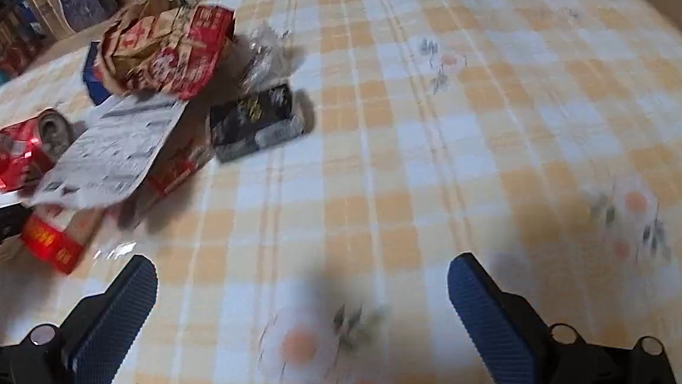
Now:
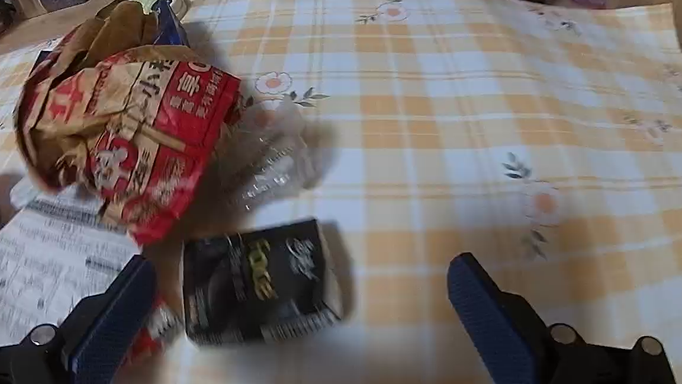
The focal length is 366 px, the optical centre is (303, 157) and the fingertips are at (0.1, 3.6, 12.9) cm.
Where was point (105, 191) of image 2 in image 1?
[160, 81]
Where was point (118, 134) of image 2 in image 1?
[167, 46]
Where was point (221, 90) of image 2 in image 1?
[224, 15]
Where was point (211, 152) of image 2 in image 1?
[221, 50]
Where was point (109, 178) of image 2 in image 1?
[162, 73]
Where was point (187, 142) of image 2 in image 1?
[207, 43]
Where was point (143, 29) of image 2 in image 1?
[171, 6]
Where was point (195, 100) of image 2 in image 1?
[209, 21]
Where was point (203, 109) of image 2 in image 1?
[215, 25]
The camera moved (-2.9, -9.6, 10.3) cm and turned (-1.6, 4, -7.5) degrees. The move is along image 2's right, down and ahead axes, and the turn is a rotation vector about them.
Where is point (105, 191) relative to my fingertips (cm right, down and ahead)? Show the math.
Same point in image 1: (160, 81)
Lens distortion: too large to triangulate
Depth ≈ 14.6 cm
Right of the camera ≈ -8.9 cm
Down from the camera ≈ 1.5 cm
Offset = (right, down, depth) - fingertips = (-8.9, 1.5, 14.6) - (0.1, 3.6, 12.9) = (-9.0, -2.1, 1.7) cm
Between the fingers? no
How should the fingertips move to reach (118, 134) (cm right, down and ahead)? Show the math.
Same point in image 1: (167, 46)
Lens distortion: too large to triangulate
Depth ≈ 14.3 cm
Right of the camera ≈ -8.0 cm
Down from the camera ≈ -1.0 cm
Offset = (right, down, depth) - fingertips = (-8.0, -1.0, 14.3) - (0.1, 3.6, 12.9) = (-8.1, -4.6, 1.4) cm
Between the fingers? no
